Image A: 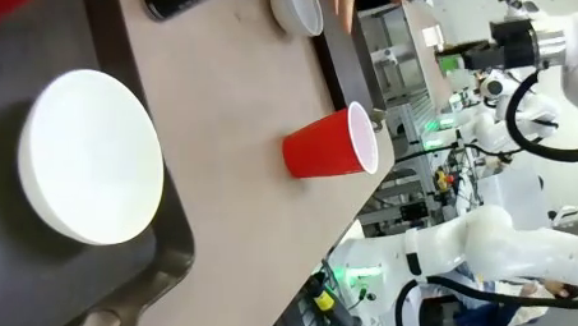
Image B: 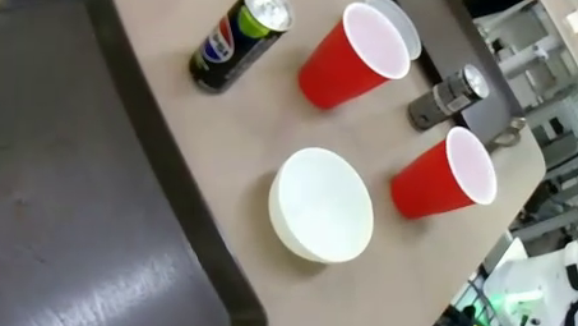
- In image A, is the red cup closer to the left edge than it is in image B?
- yes
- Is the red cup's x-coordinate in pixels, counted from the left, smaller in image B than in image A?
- no
